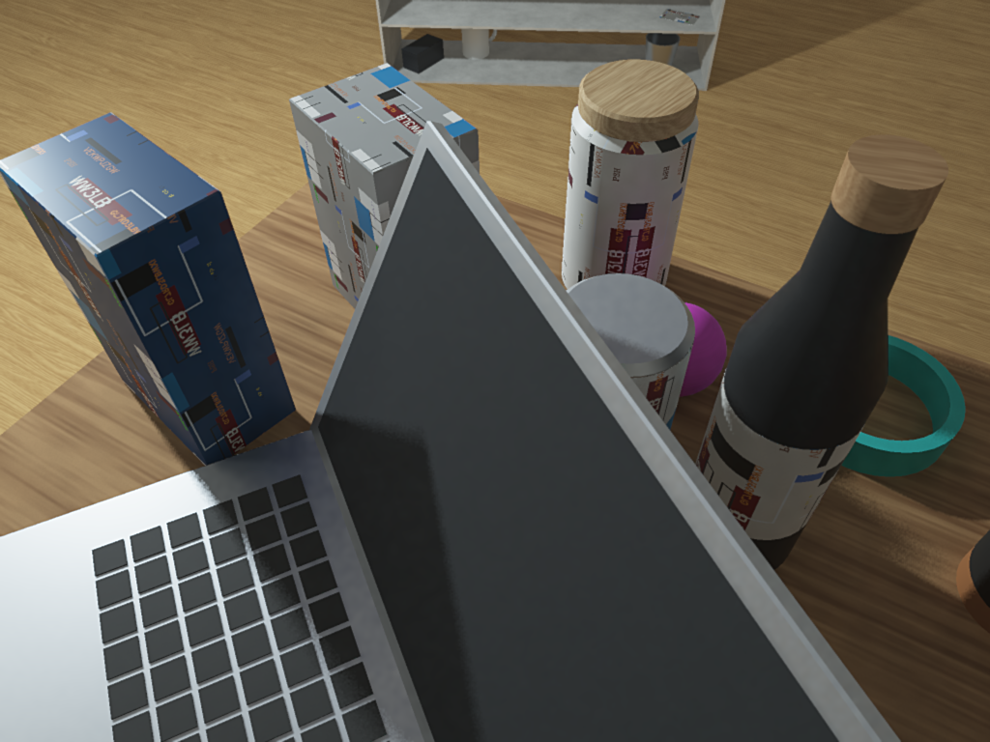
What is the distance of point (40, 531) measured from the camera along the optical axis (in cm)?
40.9

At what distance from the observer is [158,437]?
18.25 inches

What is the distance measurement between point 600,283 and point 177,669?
0.883 feet

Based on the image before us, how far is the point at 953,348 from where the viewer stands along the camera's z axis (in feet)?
4.483

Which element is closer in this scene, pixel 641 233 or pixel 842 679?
pixel 842 679

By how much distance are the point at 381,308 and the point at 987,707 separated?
0.339 m

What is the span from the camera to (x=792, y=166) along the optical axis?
1729 millimetres

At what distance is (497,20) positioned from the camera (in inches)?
74.31

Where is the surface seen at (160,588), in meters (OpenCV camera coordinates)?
(-0.168, 0.110, 0.387)

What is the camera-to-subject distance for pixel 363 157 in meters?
0.398

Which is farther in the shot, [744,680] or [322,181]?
[322,181]

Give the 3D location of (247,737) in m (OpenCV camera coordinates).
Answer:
(-0.109, 0.162, 0.341)

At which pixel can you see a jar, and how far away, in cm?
[627,169], 43.4 cm

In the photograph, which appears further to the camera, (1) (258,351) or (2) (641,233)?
(2) (641,233)

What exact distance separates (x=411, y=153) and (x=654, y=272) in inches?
7.26

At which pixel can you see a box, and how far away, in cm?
(156, 280), 35.0 cm

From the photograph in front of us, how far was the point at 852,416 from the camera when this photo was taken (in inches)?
11.71

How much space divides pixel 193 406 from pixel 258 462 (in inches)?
1.97

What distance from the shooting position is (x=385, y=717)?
0.345 m
